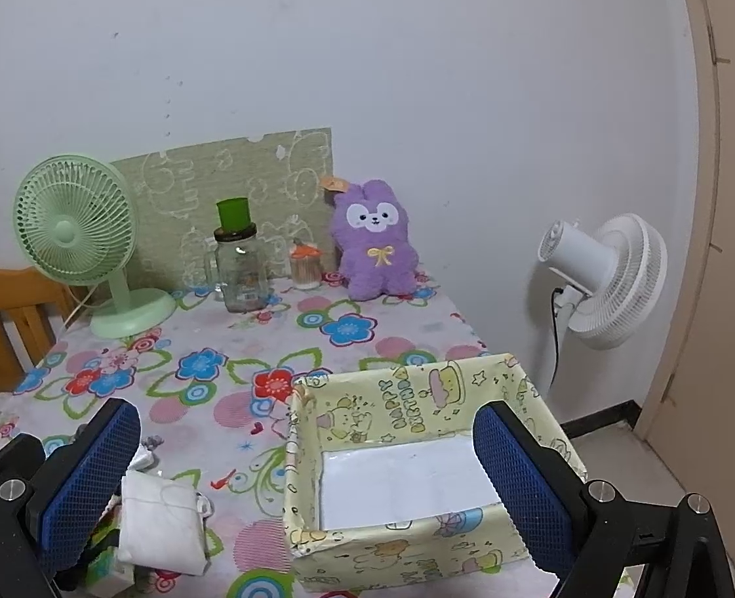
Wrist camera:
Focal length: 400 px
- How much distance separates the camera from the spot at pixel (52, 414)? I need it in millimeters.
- Its depth is about 401 mm.
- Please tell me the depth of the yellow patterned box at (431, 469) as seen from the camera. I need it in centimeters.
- It's 34 cm away.
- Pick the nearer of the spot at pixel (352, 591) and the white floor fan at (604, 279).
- The spot at pixel (352, 591) is in front.
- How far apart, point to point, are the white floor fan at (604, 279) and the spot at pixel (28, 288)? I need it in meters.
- That's roughly 1.21 m.
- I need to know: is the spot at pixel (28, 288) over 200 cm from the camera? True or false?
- False.
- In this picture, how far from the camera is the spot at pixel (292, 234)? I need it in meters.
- I'd estimate 0.77 m.
